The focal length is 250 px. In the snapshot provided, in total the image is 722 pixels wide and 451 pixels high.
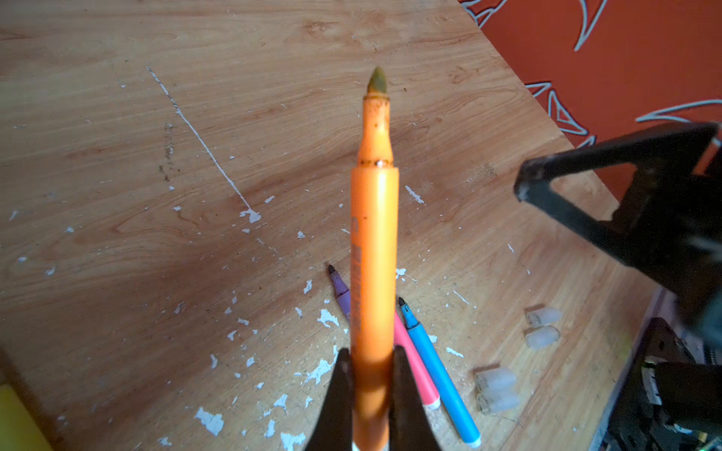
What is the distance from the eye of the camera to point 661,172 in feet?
0.376

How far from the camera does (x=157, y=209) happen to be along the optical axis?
204 mm

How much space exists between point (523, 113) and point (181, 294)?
21.20 inches

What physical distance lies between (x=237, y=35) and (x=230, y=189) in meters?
0.191

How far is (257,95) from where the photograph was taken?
0.276 metres

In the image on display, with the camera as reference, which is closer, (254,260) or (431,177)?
(254,260)

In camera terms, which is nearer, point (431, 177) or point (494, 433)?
point (494, 433)

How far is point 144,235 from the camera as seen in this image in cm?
19.4

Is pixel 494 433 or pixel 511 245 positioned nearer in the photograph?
pixel 494 433

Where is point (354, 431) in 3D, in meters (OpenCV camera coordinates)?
(-0.003, 0.054, 0.068)

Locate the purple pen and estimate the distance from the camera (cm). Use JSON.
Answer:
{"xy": [340, 293], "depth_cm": 21.9}

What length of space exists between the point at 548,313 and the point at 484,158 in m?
0.201

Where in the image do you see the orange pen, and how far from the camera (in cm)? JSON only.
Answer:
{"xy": [374, 254], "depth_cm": 7.7}

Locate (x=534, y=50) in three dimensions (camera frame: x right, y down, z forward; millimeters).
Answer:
(349, -325, 530)

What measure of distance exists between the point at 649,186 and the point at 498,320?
0.193 m

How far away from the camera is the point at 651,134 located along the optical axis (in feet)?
0.360

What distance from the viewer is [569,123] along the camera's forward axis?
0.530 m

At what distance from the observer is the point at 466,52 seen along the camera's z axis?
46.2 cm

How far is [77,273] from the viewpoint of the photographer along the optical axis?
173mm
